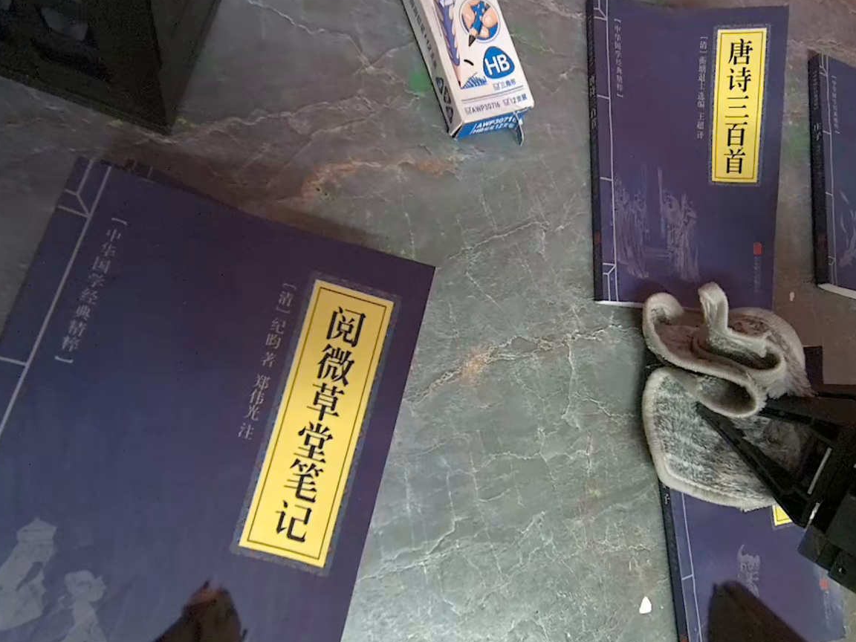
Depth to the crumpled grey cloth @ (686,417), please.
30.1 cm
Identify whether the crumpled grey cloth @ (686,417) is left or right of the gripper in the image.
right
